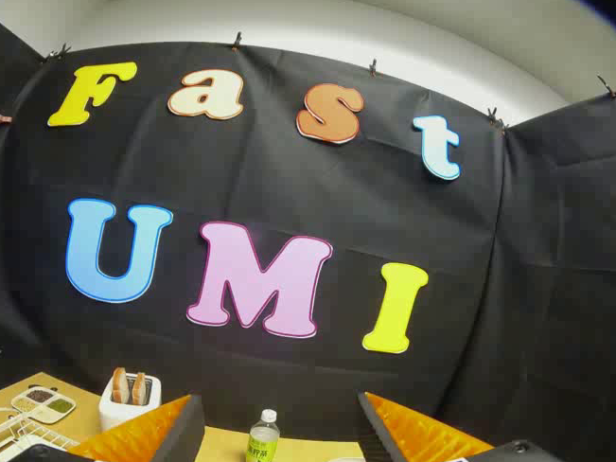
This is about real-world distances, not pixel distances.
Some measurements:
distance the point at <503, 315> and the point at <110, 293>
Tell me briefly.

Just about 119.8 centimetres.

How much distance separates the camera from the point at <110, 293>? Tell me briefly.

The point at <110, 293> sits about 69.7 centimetres away.

Find the distance between the point at <238, 257> and the point at <152, 174>. Tell me briefly.

roughly 36.0 centimetres

Guess how far the point at <152, 174> is from the lens. Tell me briefly.

I'd estimate 76.8 centimetres.

quick q: the point at <449, 133> farther from cam than the point at <503, 315>? Return a boolean.

True

Based on this photo, what's the distance between the point at <449, 133> and the point at <497, 353>? Tell me briefly.

Roughly 86.7 centimetres.

